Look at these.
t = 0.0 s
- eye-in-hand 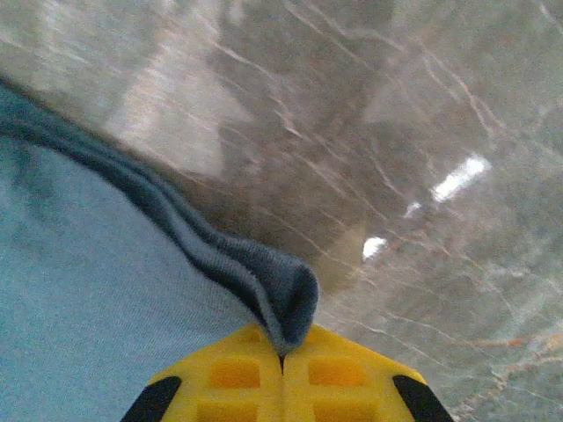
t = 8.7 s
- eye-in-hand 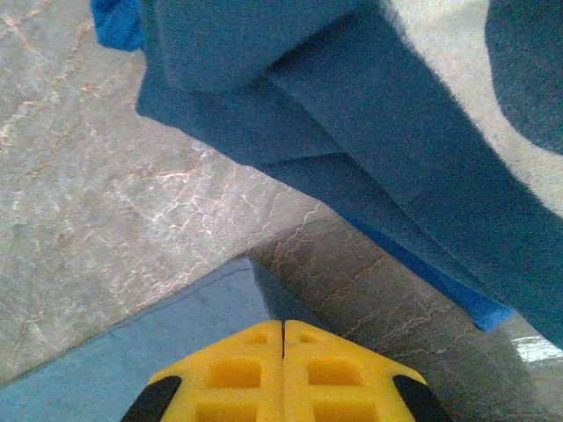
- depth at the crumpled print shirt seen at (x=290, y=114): 11.7 cm
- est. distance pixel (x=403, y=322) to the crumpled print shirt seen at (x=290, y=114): 10.5 cm
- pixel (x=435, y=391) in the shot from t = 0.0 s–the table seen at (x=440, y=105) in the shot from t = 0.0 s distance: 9.4 cm
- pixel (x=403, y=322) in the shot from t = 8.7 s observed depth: 15.4 cm
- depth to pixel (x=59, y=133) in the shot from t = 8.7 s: 19.0 cm
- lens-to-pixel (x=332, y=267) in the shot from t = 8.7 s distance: 15.9 cm
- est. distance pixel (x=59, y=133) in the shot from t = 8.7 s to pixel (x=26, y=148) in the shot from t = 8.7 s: 2.8 cm
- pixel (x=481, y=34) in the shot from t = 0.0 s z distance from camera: 6.8 cm
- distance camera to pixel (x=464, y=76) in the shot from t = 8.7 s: 9.4 cm
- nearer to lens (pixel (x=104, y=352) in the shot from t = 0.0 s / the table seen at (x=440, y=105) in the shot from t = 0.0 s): The table seen at (x=440, y=105) in the shot from t = 0.0 s
